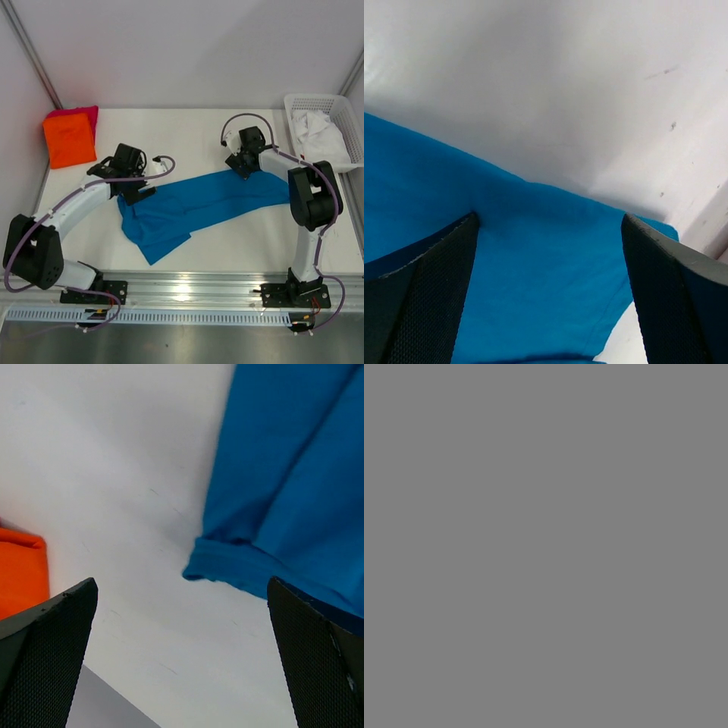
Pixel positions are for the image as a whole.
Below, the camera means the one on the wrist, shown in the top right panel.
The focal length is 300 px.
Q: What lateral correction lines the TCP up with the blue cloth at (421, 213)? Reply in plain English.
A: Best guess: 6.0 cm left.
